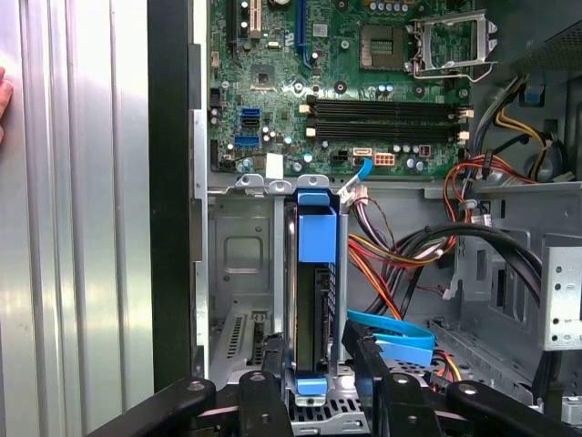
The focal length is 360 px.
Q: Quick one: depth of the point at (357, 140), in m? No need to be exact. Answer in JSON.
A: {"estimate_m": 0.33}
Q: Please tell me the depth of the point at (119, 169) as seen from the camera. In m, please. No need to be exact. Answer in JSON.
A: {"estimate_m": 0.34}
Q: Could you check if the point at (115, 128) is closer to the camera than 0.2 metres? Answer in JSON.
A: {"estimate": false}
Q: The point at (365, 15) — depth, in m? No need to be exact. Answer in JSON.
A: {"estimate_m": 0.33}
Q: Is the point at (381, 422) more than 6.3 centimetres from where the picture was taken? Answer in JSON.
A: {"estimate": true}
